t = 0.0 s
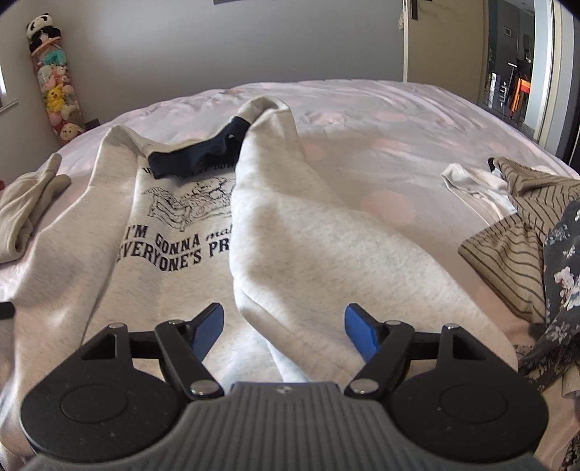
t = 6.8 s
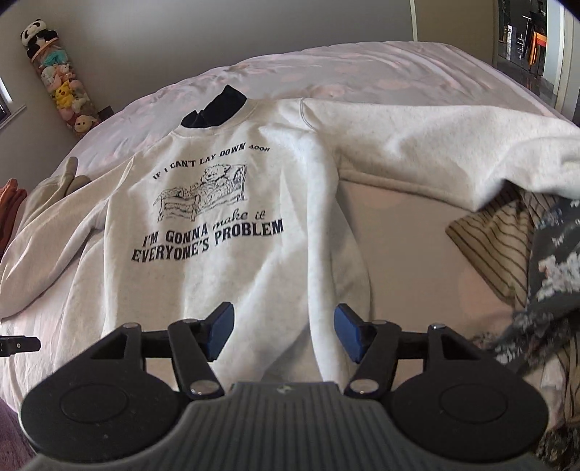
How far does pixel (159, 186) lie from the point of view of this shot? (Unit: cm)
Depth: 40.4 cm.
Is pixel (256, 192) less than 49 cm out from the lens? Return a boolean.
true
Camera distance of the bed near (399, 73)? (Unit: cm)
I'd estimate 55.7 cm.
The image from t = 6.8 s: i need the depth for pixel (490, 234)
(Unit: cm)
Estimated at 23.4 cm.
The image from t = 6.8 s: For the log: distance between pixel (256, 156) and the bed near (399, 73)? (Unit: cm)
Around 48.2 cm.
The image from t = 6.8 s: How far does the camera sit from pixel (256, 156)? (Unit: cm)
Roughly 39.8 cm.
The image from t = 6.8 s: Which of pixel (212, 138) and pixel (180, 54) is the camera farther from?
It's pixel (180, 54).
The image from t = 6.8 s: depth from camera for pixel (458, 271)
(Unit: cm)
Somewhere near 24.2 cm.
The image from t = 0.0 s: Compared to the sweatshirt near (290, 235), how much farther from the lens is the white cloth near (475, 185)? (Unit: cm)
My estimate is 9.6 cm.
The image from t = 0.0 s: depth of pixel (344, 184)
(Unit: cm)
The depth is 36.4 cm.
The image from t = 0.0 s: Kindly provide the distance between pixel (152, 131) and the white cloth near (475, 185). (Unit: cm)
Just about 76.6 cm.
